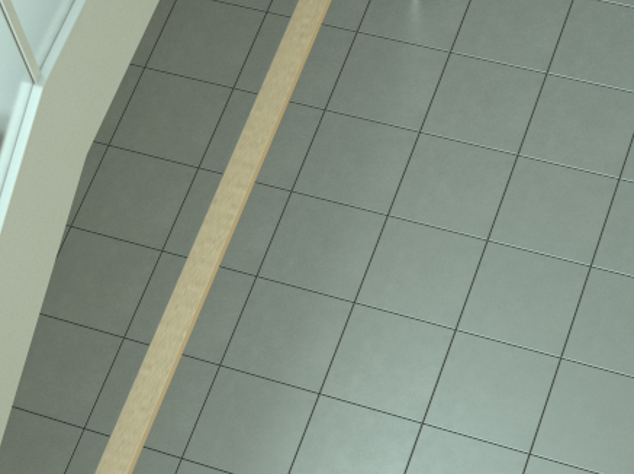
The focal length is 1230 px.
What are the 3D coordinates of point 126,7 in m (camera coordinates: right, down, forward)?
(-0.36, -0.42, 2.51)

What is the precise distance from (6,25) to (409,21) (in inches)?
96.8

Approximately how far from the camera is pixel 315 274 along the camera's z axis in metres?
3.92

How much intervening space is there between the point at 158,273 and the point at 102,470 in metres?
1.33

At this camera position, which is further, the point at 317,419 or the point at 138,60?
the point at 138,60

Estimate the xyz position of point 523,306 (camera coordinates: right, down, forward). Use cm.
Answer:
(62, 22, 381)

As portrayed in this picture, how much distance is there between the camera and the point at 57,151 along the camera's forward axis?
234 cm

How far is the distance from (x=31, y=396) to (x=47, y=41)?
5.76 ft

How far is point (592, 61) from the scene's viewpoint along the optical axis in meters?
4.27

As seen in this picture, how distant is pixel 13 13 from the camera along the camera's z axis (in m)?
2.12

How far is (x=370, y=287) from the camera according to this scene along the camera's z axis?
388 centimetres

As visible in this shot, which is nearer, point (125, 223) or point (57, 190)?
point (57, 190)

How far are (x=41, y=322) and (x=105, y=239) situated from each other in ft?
1.13

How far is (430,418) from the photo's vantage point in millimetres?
3630

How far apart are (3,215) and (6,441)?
1676mm

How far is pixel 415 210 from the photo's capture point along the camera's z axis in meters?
4.02

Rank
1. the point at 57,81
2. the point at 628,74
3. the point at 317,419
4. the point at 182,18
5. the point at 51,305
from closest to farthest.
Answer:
the point at 57,81, the point at 317,419, the point at 51,305, the point at 628,74, the point at 182,18

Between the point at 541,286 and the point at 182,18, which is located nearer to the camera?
the point at 541,286

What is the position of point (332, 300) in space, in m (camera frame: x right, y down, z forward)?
(0.05, 0.20, 3.87)

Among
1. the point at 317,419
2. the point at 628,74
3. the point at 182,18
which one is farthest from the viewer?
the point at 182,18

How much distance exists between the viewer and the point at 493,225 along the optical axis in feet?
13.0

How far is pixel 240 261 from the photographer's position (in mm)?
3967

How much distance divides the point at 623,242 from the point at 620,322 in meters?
0.27
